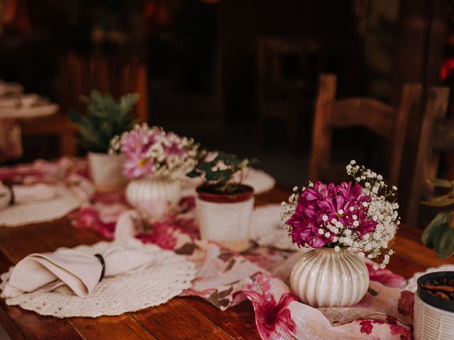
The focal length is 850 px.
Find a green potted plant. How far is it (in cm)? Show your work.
Position in the image: (101, 134)
Edges: (104, 93), (104, 190)
Size in pixels = 190 - 93 = 97 px
Real size ≈ 19.3 cm
Distance from the camera = focal length · real size / size in pixels = 850 · 19.3 / 97 = 169.1 cm
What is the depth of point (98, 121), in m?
1.684
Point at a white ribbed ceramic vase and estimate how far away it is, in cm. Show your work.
Position in the image: (330, 278)
Edges: (290, 277), (368, 279)
Size in pixels = √((368 - 290)² + (279 - 277)²) = 78 px
Real size ≈ 10.7 cm
Distance from the camera = focal length · real size / size in pixels = 850 · 10.7 / 78 = 116.6 cm
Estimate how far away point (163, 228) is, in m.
1.435
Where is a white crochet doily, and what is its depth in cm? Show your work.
Position in the image: (250, 180)
Edges: (183, 186), (275, 180)
Size in pixels = √((275 - 183)² + (186 - 180)²) = 92 px
Real size ≈ 19.1 cm
Distance from the camera = focal length · real size / size in pixels = 850 · 19.1 / 92 = 176.5 cm
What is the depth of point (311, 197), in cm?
114.4
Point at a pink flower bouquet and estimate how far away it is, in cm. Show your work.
Position in the image: (345, 214)
Edges: (281, 213), (398, 217)
Size in pixels = √((398 - 281)² + (217 - 213)²) = 117 px
Real size ≈ 15.7 cm
Distance from the camera = focal length · real size / size in pixels = 850 · 15.7 / 117 = 114.1 cm
